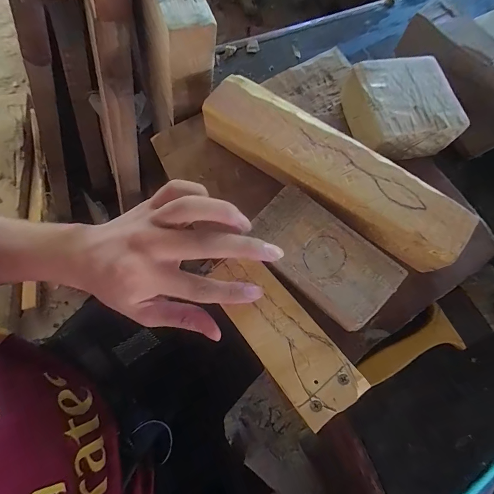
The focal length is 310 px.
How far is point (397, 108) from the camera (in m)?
0.259
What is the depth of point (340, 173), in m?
0.236
